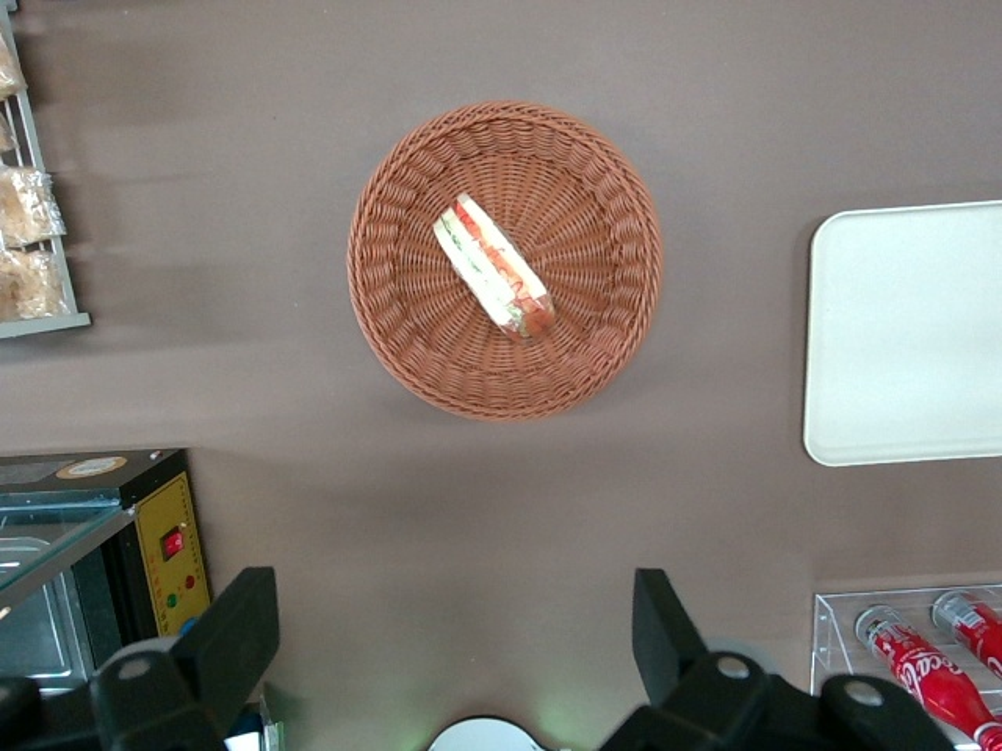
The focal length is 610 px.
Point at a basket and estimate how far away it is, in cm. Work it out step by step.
Pixel: (393, 313)
Edges: (505, 102), (505, 420)
Apparent size = 420 − 102 = 318 px
Actual size ≈ 29.2 cm
Distance = focal length × actual size / apparent size = 610 × 29.2 / 318 = 56.0 cm
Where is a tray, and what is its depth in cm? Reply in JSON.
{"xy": [908, 329], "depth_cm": 62.5}
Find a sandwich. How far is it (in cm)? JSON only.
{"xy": [493, 266], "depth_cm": 52.1}
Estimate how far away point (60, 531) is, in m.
0.552
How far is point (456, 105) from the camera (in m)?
0.587
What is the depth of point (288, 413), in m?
0.657
